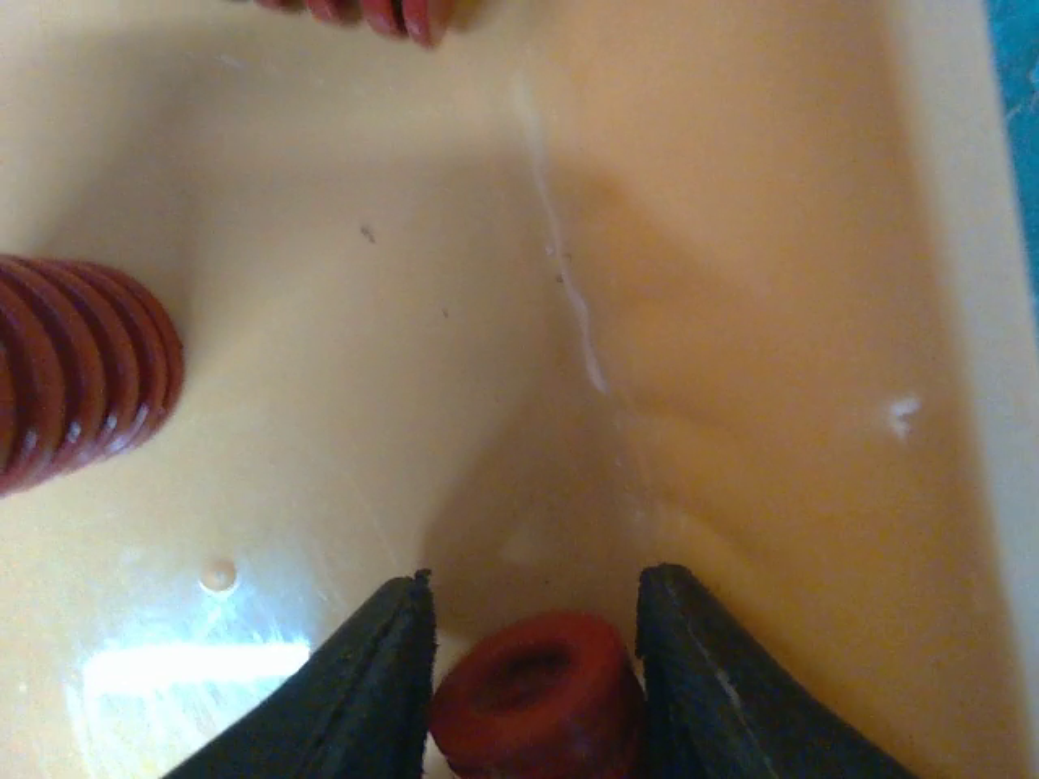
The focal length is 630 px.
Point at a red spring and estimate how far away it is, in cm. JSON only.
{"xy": [91, 356], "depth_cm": 7.4}
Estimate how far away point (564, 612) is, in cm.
9.7
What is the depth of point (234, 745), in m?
0.054
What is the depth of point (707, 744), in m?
0.065
